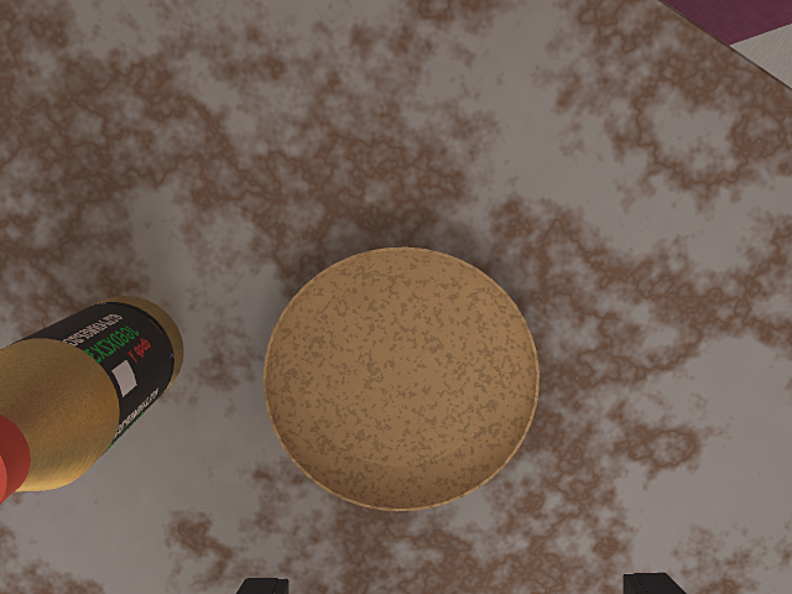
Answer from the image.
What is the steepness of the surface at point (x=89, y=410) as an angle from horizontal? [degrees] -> 63
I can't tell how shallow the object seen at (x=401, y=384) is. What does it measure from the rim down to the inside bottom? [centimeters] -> 1.6
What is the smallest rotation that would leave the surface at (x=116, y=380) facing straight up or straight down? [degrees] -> 90
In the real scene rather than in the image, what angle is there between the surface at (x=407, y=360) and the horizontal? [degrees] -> 0
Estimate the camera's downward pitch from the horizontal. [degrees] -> 79
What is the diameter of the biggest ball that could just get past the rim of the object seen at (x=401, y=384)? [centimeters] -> 12.3
